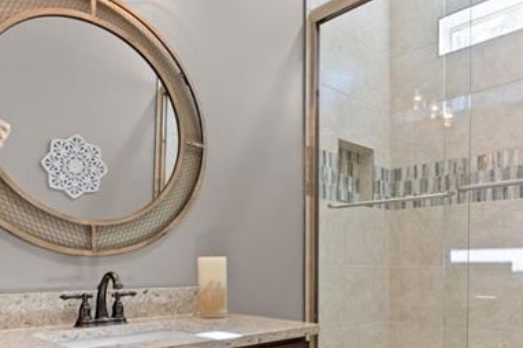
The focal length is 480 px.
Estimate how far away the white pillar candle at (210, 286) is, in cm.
163.2
